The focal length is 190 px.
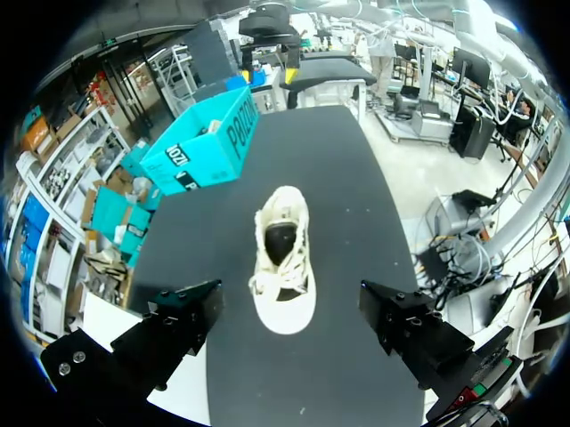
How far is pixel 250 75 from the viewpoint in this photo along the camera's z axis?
0.32 meters

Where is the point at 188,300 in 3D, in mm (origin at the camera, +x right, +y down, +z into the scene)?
(-46, 37, 70)

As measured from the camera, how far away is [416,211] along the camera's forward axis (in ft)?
3.64

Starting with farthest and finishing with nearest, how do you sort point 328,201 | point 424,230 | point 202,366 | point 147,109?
point 147,109, point 424,230, point 328,201, point 202,366

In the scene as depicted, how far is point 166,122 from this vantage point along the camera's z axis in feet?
8.76

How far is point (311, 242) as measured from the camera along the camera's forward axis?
351 millimetres

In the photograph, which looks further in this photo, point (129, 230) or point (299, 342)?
point (129, 230)

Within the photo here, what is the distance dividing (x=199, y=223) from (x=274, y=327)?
0.32m

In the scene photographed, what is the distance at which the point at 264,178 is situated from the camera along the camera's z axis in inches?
18.70

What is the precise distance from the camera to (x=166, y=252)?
403 millimetres

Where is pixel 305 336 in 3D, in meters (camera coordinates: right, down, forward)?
(0.024, 0.188, 0.257)

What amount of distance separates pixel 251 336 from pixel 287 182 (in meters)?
0.34

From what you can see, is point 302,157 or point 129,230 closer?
point 302,157

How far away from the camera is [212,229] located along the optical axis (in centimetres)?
41.2

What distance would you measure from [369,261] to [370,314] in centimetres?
24.3

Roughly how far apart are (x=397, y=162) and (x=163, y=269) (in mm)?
1734

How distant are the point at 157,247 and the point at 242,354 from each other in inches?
14.28

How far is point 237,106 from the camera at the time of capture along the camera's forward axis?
0.48 meters

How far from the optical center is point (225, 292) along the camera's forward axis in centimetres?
32.3

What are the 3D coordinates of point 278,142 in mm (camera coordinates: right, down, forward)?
(-38, -240, 562)

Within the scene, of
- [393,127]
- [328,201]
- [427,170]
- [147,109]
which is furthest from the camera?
[147,109]

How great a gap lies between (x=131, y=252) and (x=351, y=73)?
6.758 feet

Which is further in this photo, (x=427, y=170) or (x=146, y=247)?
(x=427, y=170)
